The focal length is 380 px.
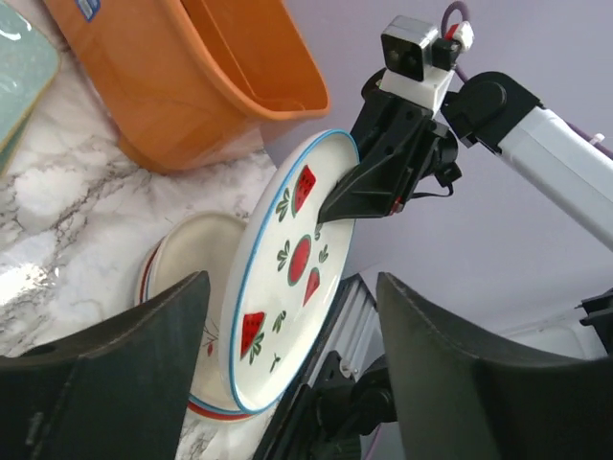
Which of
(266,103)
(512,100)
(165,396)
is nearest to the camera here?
(165,396)

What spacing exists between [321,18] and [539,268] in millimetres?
569

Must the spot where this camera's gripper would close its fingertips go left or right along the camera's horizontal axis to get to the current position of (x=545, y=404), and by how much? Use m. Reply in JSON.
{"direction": "right", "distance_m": 0.038}

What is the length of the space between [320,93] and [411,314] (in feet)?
1.617

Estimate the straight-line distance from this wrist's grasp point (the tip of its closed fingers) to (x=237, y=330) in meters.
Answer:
0.065

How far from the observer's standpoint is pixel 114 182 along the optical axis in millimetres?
394

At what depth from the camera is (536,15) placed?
51.6 centimetres

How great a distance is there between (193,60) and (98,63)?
129mm

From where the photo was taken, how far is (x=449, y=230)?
678mm

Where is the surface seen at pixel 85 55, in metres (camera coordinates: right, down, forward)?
(-0.230, -0.184, 0.381)

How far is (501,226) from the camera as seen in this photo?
0.650m

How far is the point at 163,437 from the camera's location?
0.340 feet

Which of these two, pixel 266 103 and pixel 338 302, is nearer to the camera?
pixel 266 103

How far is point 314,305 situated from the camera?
13.79 inches

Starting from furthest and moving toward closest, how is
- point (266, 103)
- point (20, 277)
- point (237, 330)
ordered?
point (266, 103) → point (20, 277) → point (237, 330)

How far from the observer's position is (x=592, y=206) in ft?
1.082

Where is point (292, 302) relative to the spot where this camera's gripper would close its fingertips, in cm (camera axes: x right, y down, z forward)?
(-0.7, 3.6, 15.3)

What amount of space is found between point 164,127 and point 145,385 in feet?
1.106

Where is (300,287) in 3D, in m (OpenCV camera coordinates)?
(-0.007, 0.044, 0.310)

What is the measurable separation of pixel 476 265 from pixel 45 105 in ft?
2.240

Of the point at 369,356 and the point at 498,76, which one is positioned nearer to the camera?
the point at 498,76

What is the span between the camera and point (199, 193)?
19.49 inches

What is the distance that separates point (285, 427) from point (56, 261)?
0.312 meters

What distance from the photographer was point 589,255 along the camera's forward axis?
2.078 ft

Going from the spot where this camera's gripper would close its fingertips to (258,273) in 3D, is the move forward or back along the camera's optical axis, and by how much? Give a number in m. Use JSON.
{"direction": "forward", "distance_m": 0.076}

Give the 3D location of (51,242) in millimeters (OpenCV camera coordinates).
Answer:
(-221, 7, 319)

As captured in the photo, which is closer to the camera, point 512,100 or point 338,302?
point 512,100
